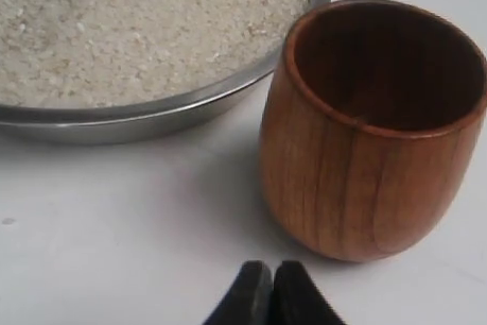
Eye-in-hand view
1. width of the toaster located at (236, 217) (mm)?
The camera can't see the toaster from here.
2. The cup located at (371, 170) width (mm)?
68 millimetres
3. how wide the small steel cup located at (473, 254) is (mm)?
There isn't a small steel cup in this view.
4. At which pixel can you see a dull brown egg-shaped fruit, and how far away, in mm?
I can't tell, because I don't see any dull brown egg-shaped fruit.
